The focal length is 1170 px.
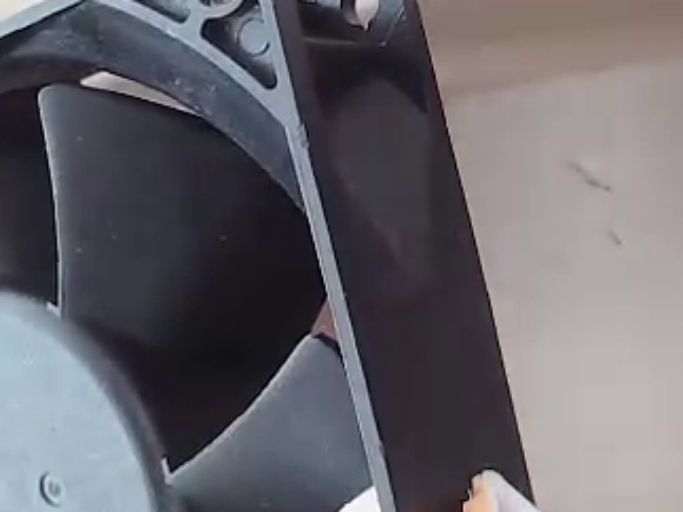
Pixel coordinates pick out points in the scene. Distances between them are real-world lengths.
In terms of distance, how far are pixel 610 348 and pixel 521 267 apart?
0.024 metres

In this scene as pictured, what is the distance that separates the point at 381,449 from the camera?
125 millimetres

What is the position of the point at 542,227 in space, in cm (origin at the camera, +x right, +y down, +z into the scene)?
(4.0, -0.6, 23.2)

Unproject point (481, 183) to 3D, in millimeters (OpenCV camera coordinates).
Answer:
(28, -15, 238)

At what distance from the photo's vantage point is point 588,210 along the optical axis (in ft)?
0.743

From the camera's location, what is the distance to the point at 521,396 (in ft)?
0.775

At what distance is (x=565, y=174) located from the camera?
22.9 centimetres

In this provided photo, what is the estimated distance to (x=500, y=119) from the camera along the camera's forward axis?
234mm

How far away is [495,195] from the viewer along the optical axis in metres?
0.236

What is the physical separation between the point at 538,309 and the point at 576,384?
0.055 feet

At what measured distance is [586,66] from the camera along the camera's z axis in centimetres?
22.2

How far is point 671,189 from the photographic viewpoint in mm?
218

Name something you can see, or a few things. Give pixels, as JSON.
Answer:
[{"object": "fan", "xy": [13, 489]}]
